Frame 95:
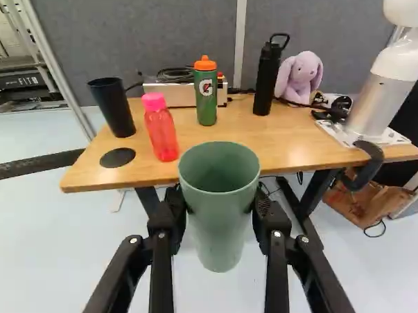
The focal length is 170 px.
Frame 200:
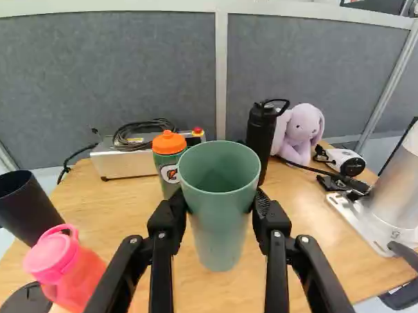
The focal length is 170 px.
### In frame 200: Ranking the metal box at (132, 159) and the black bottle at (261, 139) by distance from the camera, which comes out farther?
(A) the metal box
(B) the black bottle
A

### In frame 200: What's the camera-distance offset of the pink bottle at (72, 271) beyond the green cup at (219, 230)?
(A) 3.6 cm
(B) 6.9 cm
A

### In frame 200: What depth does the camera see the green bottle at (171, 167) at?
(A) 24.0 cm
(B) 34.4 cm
B

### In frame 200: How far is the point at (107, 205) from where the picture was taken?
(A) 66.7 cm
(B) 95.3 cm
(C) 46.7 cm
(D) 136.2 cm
C

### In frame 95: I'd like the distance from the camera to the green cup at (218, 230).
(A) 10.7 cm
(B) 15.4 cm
B

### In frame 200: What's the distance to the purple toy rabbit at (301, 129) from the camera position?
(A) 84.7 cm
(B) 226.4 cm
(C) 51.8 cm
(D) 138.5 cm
C

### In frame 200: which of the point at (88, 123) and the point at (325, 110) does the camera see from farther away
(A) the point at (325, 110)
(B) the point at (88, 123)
A

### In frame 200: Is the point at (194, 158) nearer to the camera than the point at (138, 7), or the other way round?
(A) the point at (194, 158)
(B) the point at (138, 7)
A

